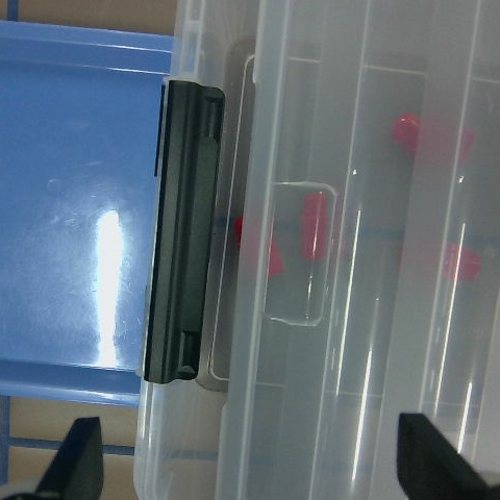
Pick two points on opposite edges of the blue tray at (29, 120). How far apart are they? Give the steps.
Physical size ≈ 33.0 cm
Opposite edges: (4, 393), (38, 25)
Size in pixels = √((38 - 4)² + (393 - 25)²) = 370 px
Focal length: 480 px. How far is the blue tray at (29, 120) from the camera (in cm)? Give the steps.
Depth = focal length × physical size / size in pixels = 480 × 33.0 / 370 = 42.8 cm
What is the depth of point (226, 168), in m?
0.445
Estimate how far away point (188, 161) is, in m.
0.275
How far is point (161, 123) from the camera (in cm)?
28.3
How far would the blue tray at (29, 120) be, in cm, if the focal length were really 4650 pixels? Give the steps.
Depth = focal length × physical size / size in pixels = 4650 × 33.0 / 370 = 414.7 cm
